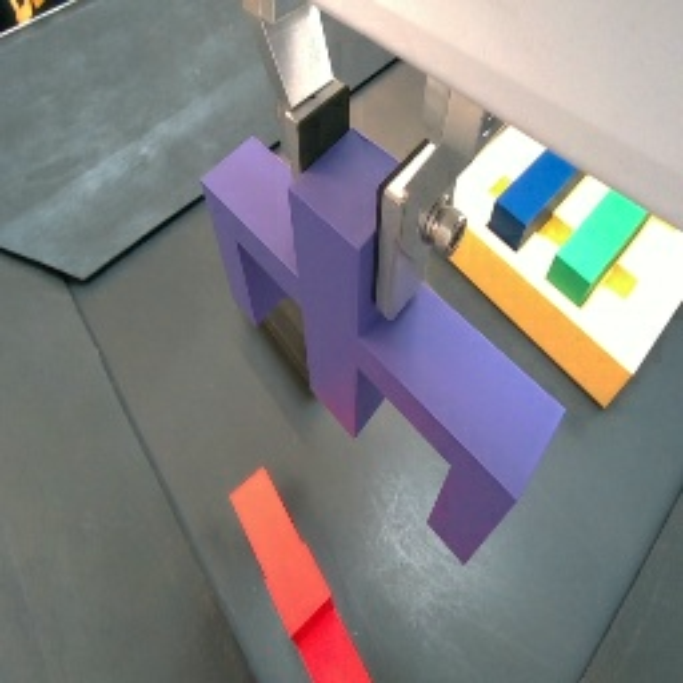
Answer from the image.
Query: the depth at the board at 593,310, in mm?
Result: Roughly 387 mm from the viewpoint.
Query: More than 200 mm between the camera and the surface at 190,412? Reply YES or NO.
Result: YES
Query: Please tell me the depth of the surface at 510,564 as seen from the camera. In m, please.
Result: It's roughly 0.348 m from the lens.
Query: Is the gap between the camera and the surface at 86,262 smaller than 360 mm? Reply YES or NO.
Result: NO
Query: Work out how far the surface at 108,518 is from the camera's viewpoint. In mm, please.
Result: Maybe 335 mm.
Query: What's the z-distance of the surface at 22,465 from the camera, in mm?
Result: Depth: 352 mm.
